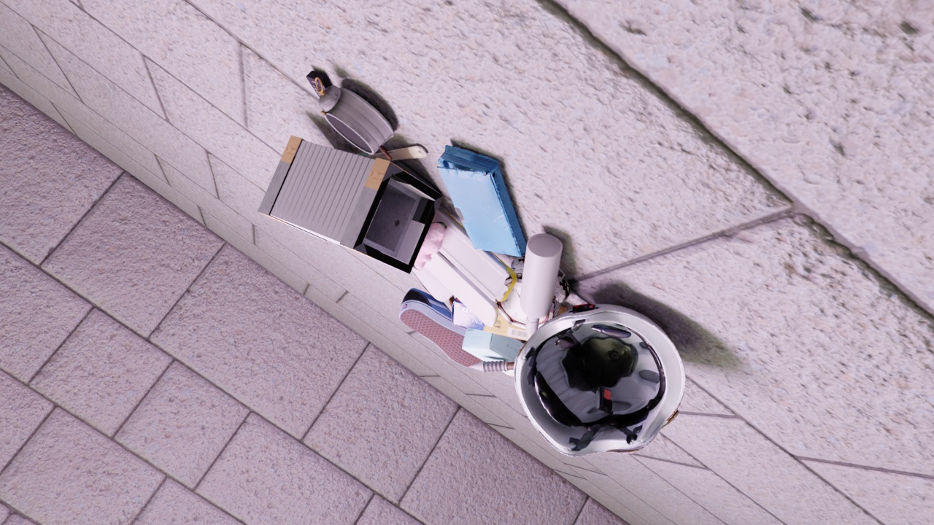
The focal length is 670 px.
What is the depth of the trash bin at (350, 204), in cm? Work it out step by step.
Edge pixels: (276, 167), (428, 229)
Real size across the view ≈ 27.5 cm
Size in the image = √((428 - 276)² + (229 - 167)²) = 164 px
Depth = focal length × real size / size in the image = 670 × 27.5 / 164 = 112.3 cm
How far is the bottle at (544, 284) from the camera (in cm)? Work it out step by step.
Edge pixels: (544, 233), (531, 335)
Real size across the view ≈ 16.2 cm
Size in the image = √((544 - 531)² + (335 - 233)²) = 103 px
Depth = focal length × real size / size in the image = 670 × 16.2 / 103 = 105.4 cm
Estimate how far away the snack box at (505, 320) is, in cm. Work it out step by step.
Edge pixels: (450, 304), (567, 308)
Real size across the view ≈ 21.7 cm
Size in the image = √((567 - 450)² + (308 - 304)²) = 117 px
Depth = focal length × real size / size in the image = 670 × 21.7 / 117 = 124.3 cm
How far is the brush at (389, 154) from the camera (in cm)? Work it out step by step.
Edge pixels: (360, 154), (426, 148)
Real size across the view ≈ 10.6 cm
Size in the image = √((426 - 360)² + (154 - 148)²) = 66 px
Depth = focal length × real size / size in the image = 670 × 10.6 / 66 = 107.6 cm
